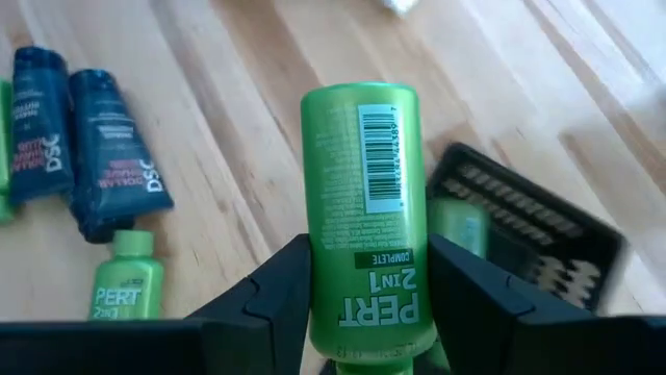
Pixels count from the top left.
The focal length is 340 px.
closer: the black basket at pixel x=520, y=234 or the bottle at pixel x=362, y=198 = bottle
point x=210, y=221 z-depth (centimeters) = 22.9
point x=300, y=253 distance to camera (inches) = 3.5
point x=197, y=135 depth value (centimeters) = 24.0
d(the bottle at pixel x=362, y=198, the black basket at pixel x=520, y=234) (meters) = 0.175
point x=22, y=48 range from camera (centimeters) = 22.2
